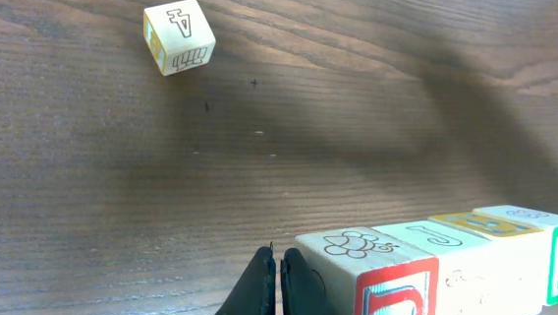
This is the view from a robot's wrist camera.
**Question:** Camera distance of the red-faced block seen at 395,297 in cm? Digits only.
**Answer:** 8.4

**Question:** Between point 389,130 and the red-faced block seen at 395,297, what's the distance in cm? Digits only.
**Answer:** 19.3

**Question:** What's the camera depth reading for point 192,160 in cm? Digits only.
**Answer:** 19.2

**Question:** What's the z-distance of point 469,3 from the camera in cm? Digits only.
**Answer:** 34.0

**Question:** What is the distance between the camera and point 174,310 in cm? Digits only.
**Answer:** 17.2

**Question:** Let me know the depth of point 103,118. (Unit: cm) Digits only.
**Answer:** 17.8

